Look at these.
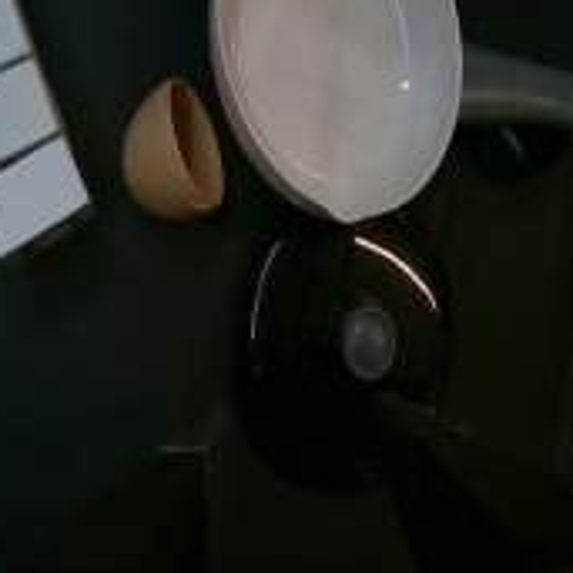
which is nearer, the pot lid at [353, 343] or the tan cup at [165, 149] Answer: tan cup
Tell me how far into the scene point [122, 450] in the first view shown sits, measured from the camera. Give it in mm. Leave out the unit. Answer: 228
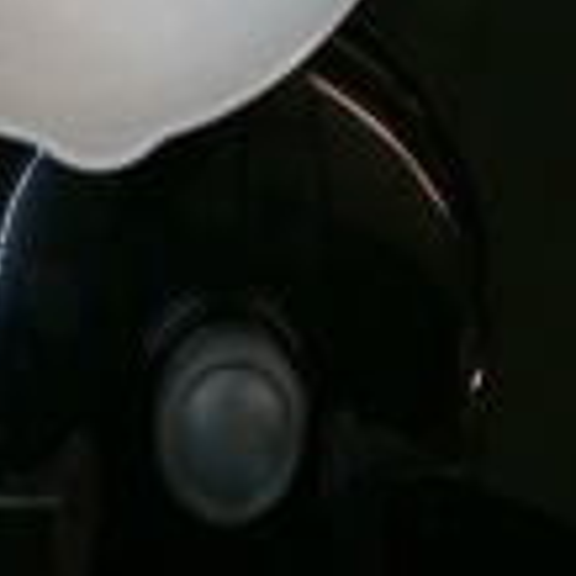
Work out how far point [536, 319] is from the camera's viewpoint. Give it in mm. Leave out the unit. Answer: 186
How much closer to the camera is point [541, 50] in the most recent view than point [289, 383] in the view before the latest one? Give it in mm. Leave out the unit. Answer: 60
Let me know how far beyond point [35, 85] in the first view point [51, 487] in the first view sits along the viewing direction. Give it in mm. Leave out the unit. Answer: 43
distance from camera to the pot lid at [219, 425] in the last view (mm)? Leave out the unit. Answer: 141
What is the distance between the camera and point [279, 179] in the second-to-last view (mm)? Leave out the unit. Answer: 203
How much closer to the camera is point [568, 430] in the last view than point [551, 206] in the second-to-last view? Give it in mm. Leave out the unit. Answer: 92
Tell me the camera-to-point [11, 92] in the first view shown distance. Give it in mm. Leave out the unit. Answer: 175
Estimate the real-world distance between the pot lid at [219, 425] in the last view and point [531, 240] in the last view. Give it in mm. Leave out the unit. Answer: 78
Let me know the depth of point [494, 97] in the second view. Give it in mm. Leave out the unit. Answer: 174
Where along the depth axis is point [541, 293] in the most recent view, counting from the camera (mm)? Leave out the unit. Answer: 185
